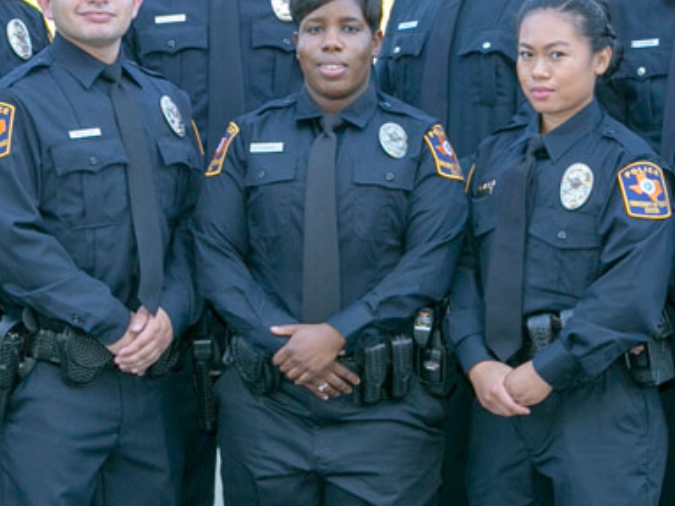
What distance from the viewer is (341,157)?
4.20 m

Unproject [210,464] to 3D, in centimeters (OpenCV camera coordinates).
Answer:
(-33, 55, 467)

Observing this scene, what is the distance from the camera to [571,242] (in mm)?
4075

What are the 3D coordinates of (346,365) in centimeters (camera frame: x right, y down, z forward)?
(2, 26, 410)

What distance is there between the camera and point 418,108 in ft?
15.7

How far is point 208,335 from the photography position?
437 cm

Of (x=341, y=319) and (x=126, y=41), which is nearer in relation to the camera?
(x=341, y=319)

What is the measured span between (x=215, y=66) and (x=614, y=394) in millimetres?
1499

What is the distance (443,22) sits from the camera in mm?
4792

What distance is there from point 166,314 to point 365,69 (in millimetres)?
742

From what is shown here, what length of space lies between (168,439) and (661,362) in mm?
1189

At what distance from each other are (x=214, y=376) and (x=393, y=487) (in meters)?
0.52

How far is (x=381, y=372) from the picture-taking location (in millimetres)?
4101

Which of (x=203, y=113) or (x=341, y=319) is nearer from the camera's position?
(x=341, y=319)

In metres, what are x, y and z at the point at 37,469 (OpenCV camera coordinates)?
(-0.69, 0.50, 4.15)

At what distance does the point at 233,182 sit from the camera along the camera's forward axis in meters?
4.27

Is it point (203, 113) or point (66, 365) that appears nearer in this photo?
point (66, 365)

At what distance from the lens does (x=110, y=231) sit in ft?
13.8

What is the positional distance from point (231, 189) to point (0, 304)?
0.61 metres

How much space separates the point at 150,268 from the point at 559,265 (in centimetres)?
96

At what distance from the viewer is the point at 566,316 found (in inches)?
159
